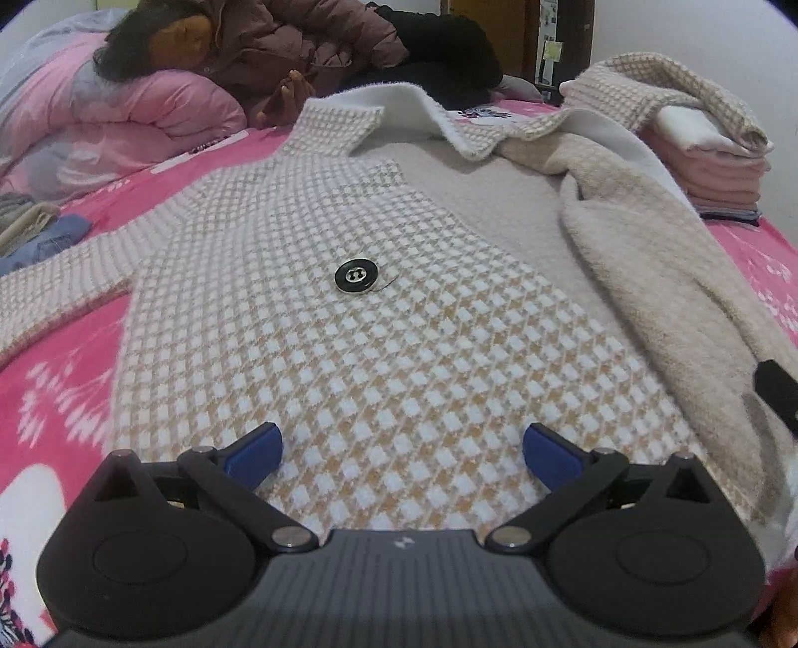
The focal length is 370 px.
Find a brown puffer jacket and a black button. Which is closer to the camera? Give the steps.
Brown puffer jacket: at (280, 45), depth ~ 56.1 cm
Black button: at (355, 277), depth ~ 23.1 cm
Depths: 23.1 < 56.1
Closer to the camera: black button
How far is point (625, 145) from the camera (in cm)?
28.6
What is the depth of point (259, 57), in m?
0.56
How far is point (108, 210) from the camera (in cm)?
41.5
